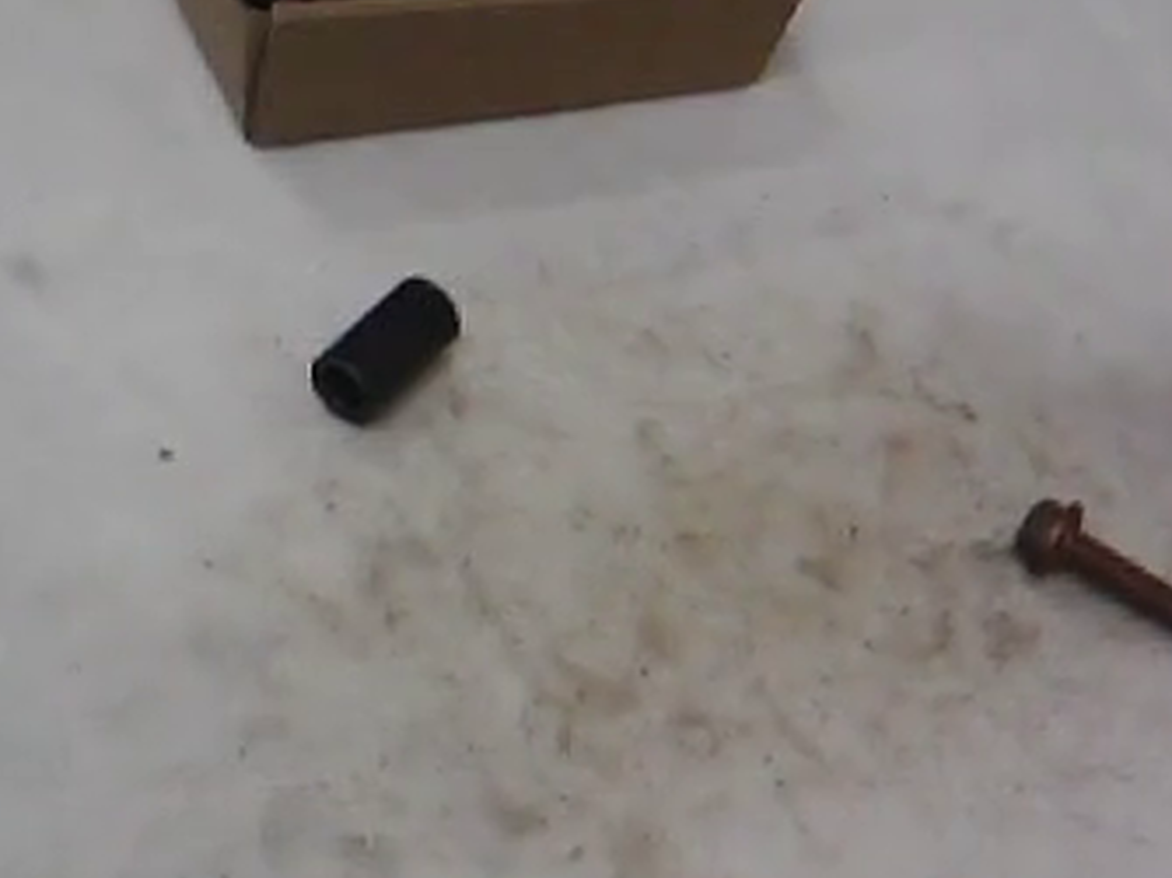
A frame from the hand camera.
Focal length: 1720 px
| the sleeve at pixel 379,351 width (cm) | 2 |
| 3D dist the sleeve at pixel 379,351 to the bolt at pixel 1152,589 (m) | 0.20 |
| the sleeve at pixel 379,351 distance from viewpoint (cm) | 38 |
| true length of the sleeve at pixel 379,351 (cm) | 4 |
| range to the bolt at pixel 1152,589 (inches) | 17 |
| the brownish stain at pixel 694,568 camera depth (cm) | 40 |
